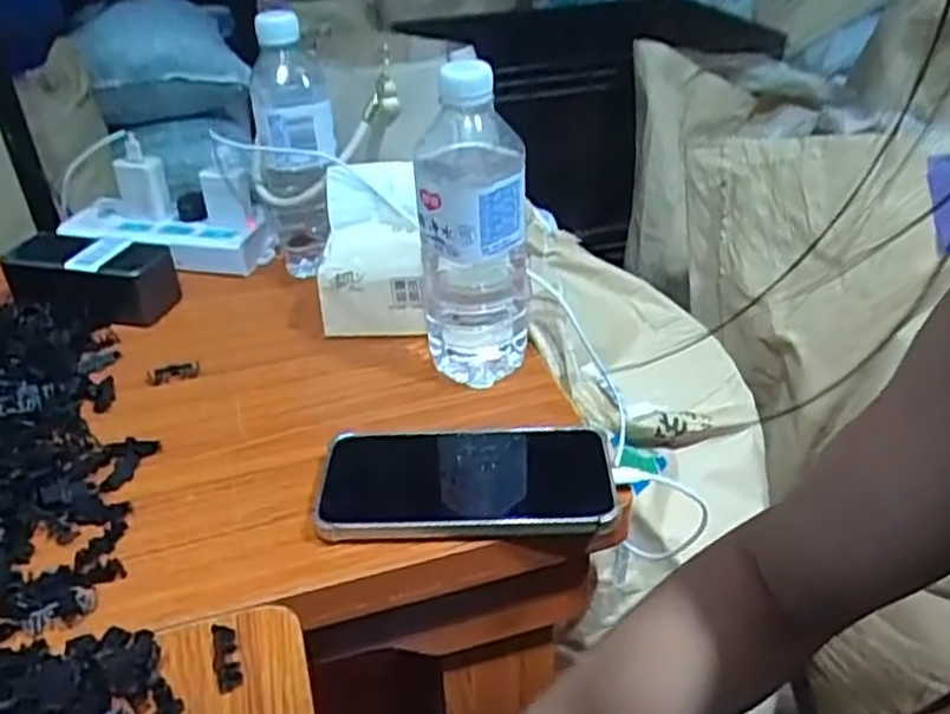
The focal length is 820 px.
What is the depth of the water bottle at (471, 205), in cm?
53.0
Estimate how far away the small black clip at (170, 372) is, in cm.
58.9
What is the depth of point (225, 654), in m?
0.38
